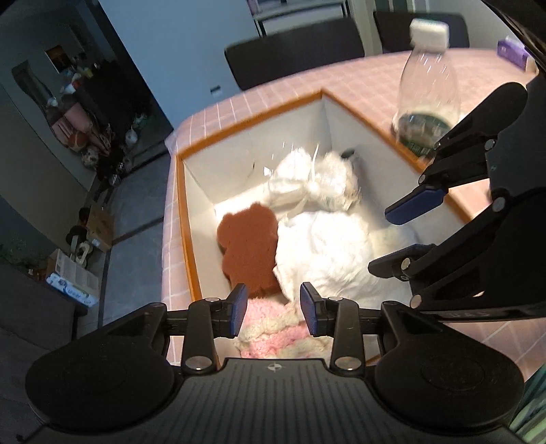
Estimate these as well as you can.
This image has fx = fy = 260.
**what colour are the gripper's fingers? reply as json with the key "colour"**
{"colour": "black"}

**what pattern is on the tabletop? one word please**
grid

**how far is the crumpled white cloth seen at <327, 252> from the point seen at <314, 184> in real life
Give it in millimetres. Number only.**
99

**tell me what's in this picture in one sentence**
a black gripper is over an open box on a table, with crumpled white stuff, a brown item and something pink and fluffy inside.

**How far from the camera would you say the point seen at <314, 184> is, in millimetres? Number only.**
295

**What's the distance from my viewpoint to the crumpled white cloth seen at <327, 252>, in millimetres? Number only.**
228

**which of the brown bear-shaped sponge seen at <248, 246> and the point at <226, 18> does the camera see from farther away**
point at <226, 18>

